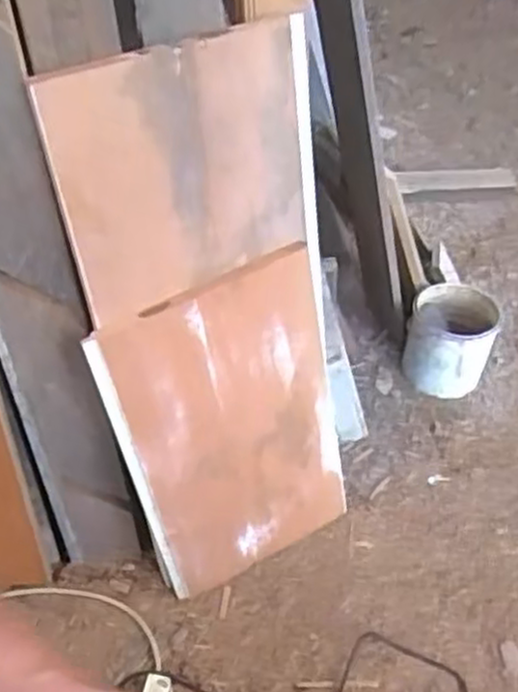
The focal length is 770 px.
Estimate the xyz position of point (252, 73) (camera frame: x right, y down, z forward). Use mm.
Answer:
(-10, -328, 971)

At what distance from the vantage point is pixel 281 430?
1261 mm

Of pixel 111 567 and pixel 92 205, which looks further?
pixel 111 567

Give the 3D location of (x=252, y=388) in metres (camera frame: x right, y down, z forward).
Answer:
(-0.012, 0.068, 1.196)

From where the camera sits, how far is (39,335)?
3.498 feet

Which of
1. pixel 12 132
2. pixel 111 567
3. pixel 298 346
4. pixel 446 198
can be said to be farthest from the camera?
pixel 446 198

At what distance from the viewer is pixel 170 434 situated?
45.09 inches

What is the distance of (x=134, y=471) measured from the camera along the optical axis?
116.2 centimetres

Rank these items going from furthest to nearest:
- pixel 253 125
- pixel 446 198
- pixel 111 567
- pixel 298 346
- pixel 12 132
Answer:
pixel 446 198 → pixel 111 567 → pixel 298 346 → pixel 253 125 → pixel 12 132

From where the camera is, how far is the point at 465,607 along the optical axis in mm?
1339

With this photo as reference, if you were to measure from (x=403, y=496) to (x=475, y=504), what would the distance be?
135 millimetres

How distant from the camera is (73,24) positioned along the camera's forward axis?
89.1 centimetres

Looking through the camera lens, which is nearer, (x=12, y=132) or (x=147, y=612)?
(x=12, y=132)

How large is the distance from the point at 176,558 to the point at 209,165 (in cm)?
65.0

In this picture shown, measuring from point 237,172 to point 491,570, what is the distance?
858 mm

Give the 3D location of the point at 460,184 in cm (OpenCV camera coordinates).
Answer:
(53.5, -42.3, 212.9)

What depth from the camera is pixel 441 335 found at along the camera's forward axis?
160.1 centimetres

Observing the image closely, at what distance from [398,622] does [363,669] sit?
11.1 cm

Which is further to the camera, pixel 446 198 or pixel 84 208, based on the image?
pixel 446 198

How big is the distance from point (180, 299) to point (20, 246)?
22.4 centimetres

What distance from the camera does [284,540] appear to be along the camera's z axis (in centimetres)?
137.6

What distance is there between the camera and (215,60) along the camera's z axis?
0.949 metres

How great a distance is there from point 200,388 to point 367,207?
31.84 inches
